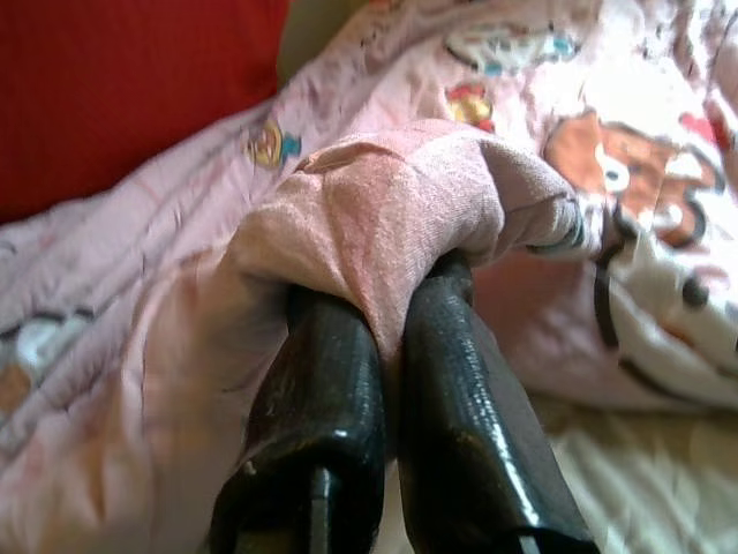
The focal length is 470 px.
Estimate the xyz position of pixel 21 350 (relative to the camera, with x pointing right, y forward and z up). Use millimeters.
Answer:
(-264, 359, -58)

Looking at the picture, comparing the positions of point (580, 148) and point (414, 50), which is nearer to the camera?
point (580, 148)

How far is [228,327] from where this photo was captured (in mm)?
94

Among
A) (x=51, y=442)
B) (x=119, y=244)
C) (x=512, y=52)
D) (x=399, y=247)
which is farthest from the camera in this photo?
(x=512, y=52)

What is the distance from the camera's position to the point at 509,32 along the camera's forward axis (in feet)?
2.55

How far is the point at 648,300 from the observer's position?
1.071 ft

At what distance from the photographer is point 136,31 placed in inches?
16.67

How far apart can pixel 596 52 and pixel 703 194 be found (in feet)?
1.14

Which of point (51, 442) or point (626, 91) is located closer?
point (51, 442)

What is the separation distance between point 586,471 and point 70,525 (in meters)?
0.32

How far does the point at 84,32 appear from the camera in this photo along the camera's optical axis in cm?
38.3

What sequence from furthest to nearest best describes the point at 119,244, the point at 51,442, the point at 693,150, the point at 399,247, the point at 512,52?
the point at 512,52 → the point at 693,150 → the point at 119,244 → the point at 51,442 → the point at 399,247

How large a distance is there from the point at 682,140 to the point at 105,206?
0.65m

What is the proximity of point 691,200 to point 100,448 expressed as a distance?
0.56 metres

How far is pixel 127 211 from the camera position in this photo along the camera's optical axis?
45.8 cm

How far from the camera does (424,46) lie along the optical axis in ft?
2.47

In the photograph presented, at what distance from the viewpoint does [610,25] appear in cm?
75.0

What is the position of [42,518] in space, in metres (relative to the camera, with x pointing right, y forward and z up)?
(-0.161, 0.234, -0.122)

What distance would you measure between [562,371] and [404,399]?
30.6cm

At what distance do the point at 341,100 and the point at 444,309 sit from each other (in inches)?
25.60

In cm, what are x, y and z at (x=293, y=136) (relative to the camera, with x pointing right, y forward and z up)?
(-9.1, 60.4, 18.2)

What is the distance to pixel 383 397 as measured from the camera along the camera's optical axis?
6.3cm

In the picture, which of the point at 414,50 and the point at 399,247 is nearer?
the point at 399,247
